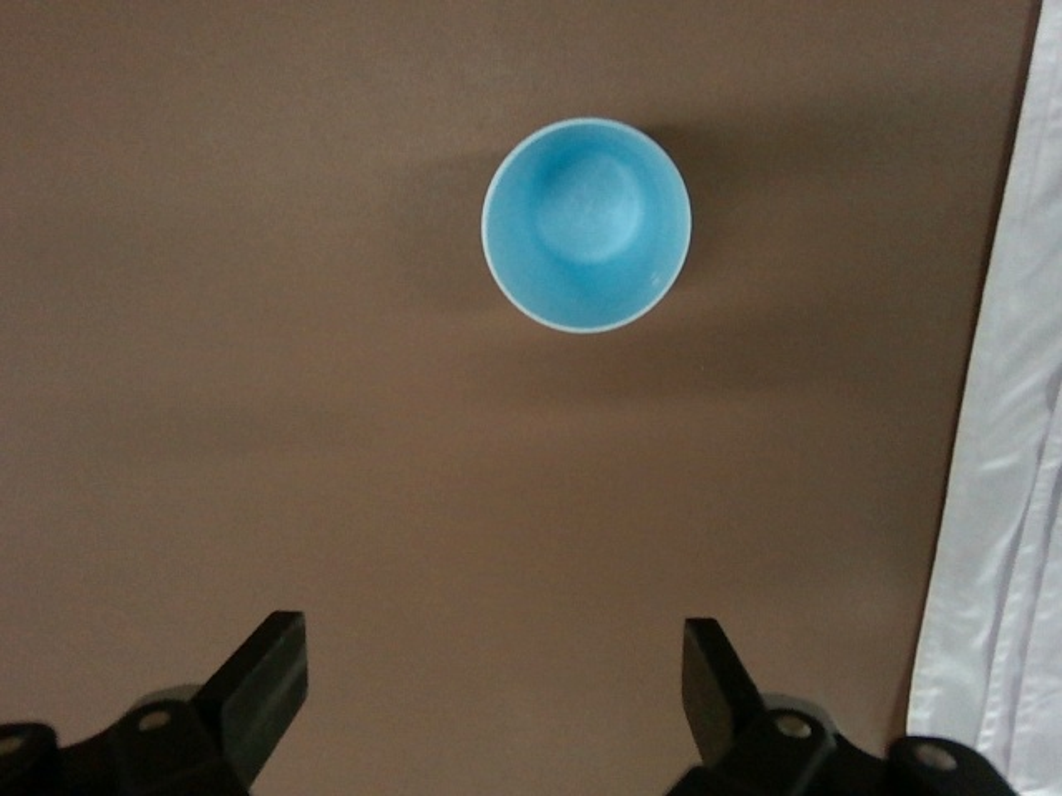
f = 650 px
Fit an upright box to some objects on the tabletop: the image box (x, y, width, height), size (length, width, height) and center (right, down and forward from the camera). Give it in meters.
- light blue cup: [481, 118, 209, 215], [0.079, 0.076, 0.075], [0.024, -0.077, 0.278] m

